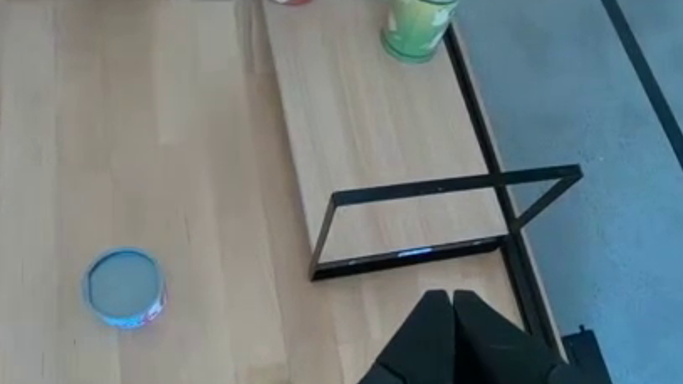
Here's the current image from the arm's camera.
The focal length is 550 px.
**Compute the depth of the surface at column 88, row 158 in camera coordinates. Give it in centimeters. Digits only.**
55.7

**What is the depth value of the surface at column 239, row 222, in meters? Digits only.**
0.550

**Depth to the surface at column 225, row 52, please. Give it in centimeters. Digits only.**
63.8

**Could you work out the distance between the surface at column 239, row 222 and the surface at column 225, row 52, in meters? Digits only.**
0.209

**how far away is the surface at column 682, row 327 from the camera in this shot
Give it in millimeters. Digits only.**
1498

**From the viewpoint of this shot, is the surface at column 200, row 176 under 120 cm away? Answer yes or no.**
Yes.

